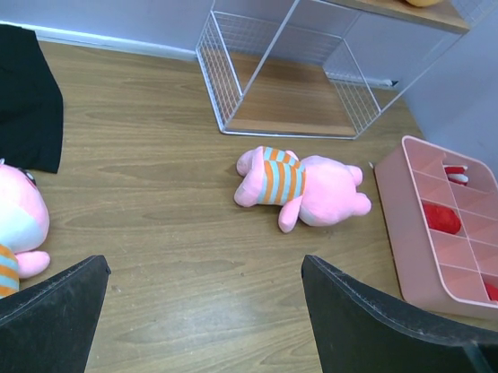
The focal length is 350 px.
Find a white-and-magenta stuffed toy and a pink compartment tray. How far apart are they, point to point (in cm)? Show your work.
White-and-magenta stuffed toy: pixel (314, 187), depth ≈ 50.3 cm
Pink compartment tray: pixel (469, 257), depth ≈ 57.9 cm
Offset across the image ≈ 30.2 cm
Depth offset = 57.9 - 50.3 = 7.6 cm
Distance = √(offset across the image² + depth offset²) = √(30.2² + 7.6²) = 31.1 cm
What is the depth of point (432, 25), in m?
0.477
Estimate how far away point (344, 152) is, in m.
0.680
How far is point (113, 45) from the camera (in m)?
0.582
